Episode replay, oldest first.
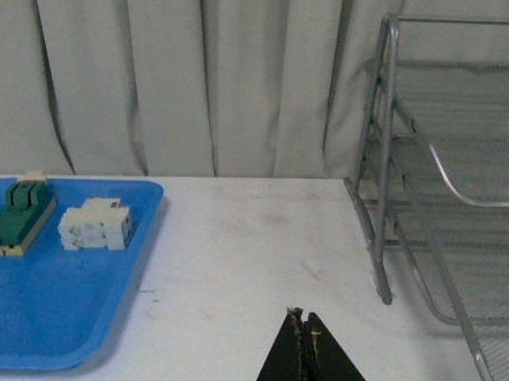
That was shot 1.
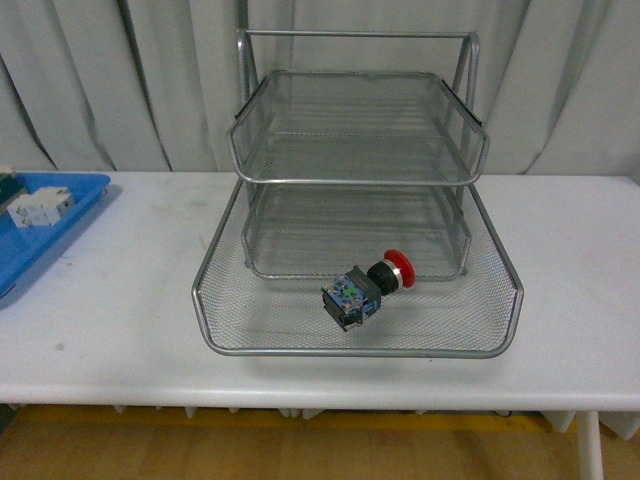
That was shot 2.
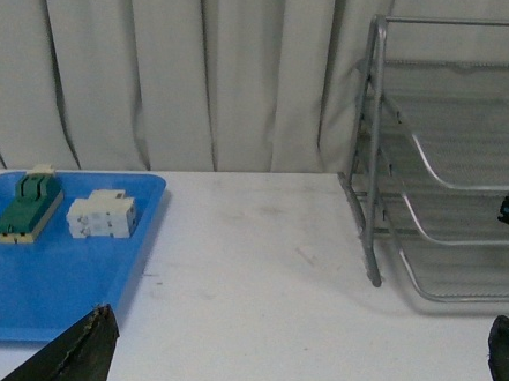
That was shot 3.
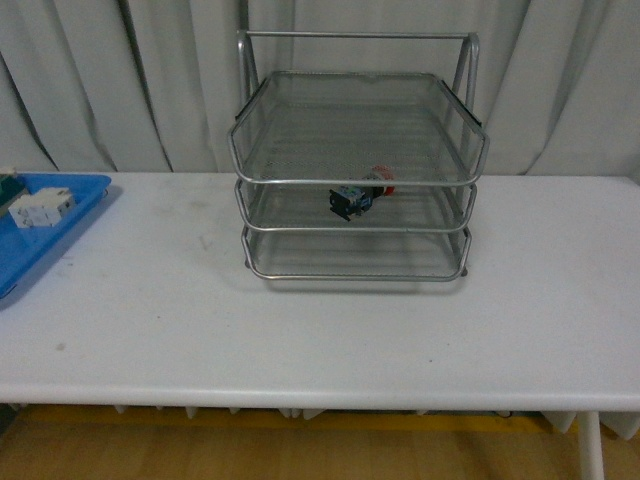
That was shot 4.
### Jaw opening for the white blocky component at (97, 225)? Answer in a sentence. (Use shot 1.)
It measures about 8.5 cm.

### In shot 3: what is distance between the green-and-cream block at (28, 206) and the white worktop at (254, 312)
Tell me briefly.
Looks like 34.3 cm.

